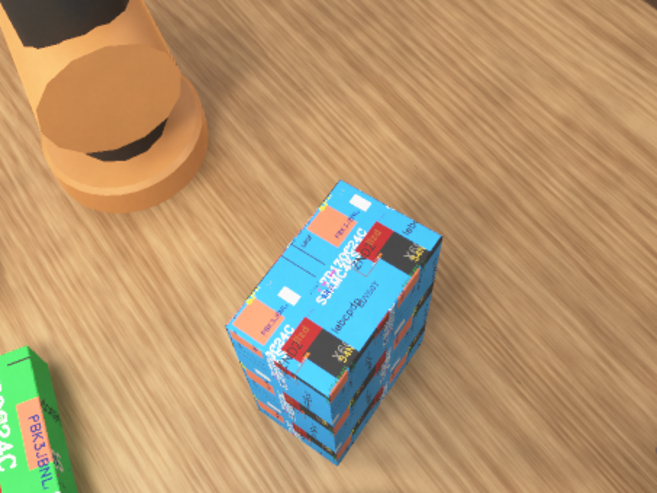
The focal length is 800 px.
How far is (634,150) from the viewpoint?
0.609 m

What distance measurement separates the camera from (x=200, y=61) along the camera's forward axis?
0.664m

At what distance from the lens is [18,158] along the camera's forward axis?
62.7 cm

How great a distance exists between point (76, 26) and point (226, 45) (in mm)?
228

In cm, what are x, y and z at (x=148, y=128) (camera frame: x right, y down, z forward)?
(-12.3, -8.1, 53.7)

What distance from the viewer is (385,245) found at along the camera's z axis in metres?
0.408

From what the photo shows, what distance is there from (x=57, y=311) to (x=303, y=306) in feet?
0.828

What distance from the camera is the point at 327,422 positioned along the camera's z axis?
1.388 ft

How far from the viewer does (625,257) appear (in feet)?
1.874

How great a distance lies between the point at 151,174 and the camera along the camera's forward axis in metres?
0.574

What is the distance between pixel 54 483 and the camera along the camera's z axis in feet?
1.546

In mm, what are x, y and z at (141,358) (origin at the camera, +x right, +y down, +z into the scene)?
(-130, 78, 548)

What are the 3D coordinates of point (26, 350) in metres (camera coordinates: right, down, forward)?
(-0.197, 0.068, 0.510)

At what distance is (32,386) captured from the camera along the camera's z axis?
0.499 meters
